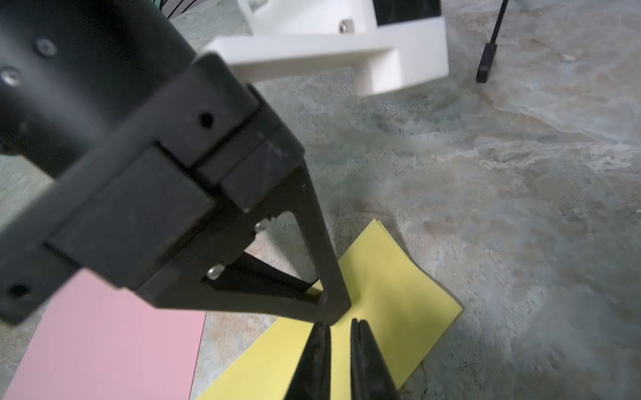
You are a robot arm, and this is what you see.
Depth estimate for the spot at pixel <136, 54>, please. (Unit: m) Roughly is fine.
Depth: 0.07 metres.
Find the distance between the spot at pixel <472, 365> and the spot at pixel <412, 167>. (Unit: m) Roughly is fine.
~0.10 metres
the camera and the spot at pixel <472, 365> less than 0.05 metres apart?
No.
Depth reading at the spot at pixel <465, 318>? (Unit: m) Roughly is fine.
Around 0.12 metres.
Say the depth of the spot at pixel <77, 304>. (Unit: m) Roughly is fine.
The depth is 0.19 metres.
